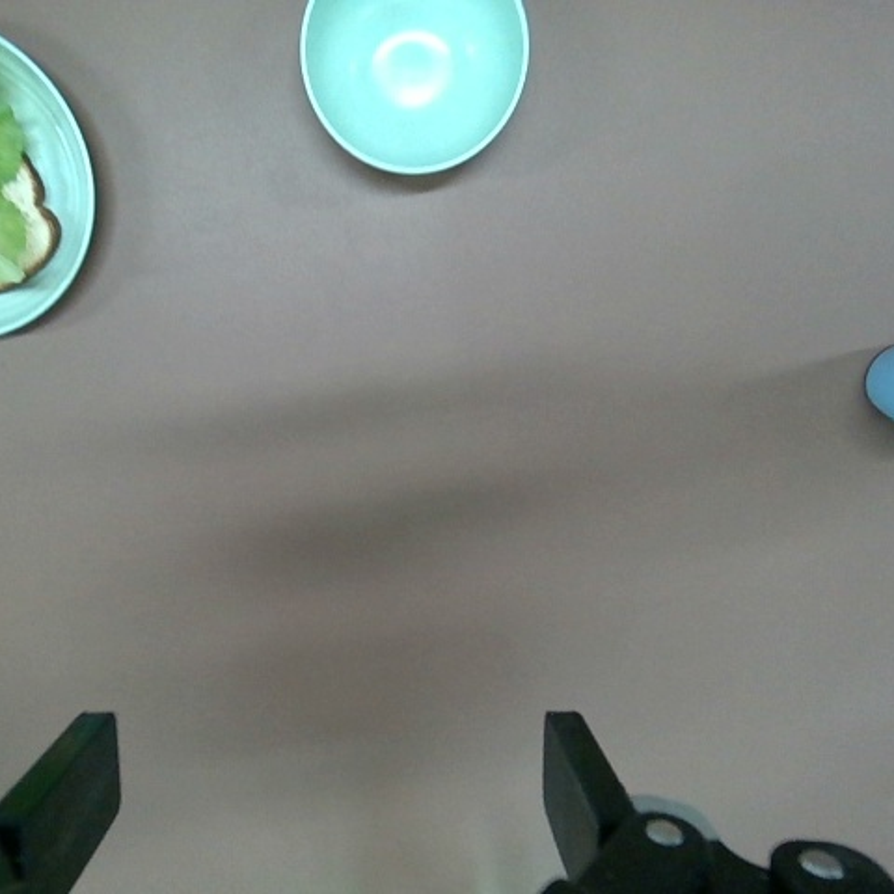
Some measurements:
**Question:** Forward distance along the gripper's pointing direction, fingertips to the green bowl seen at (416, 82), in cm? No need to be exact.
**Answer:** 34

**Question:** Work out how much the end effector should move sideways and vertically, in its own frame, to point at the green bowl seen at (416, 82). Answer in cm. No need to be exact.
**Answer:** right: 3 / up: 28

